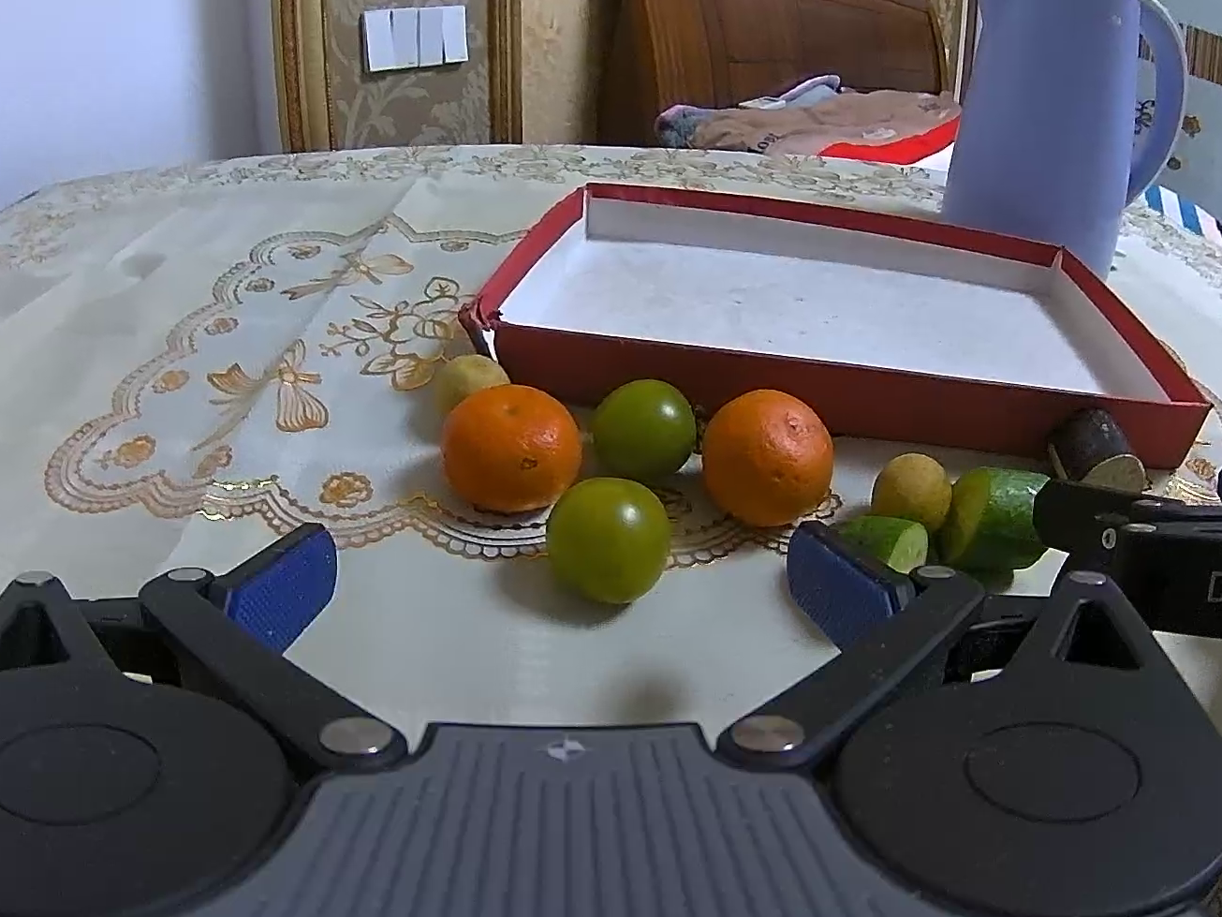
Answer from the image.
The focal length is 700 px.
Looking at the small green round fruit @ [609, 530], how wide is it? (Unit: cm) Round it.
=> 3 cm
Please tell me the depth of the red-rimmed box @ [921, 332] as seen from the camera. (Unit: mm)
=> 328 mm
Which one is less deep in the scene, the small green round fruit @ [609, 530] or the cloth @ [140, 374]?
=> the small green round fruit
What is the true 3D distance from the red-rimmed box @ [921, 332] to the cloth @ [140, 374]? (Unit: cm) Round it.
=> 38 cm
